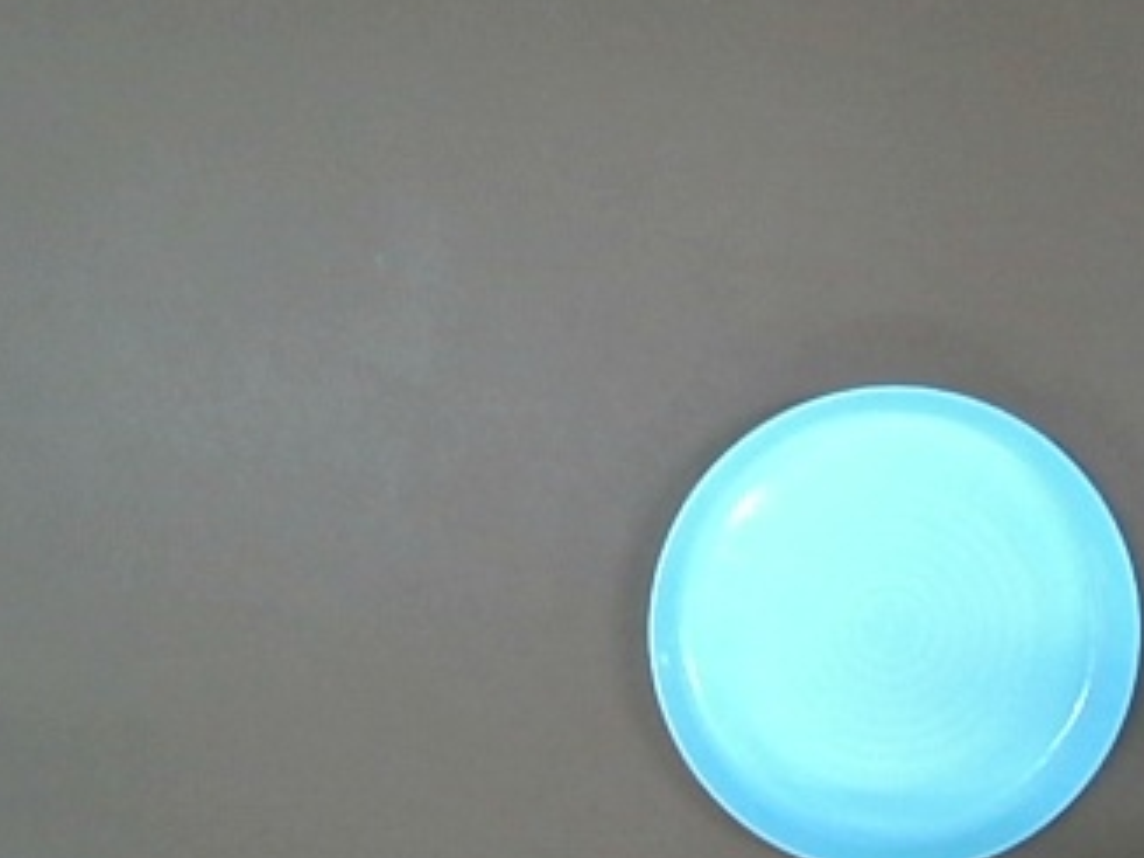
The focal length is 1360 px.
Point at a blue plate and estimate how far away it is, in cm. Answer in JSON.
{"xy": [893, 604], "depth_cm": 52.6}
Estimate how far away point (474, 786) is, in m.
0.536
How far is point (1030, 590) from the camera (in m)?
0.524
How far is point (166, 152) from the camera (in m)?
0.540
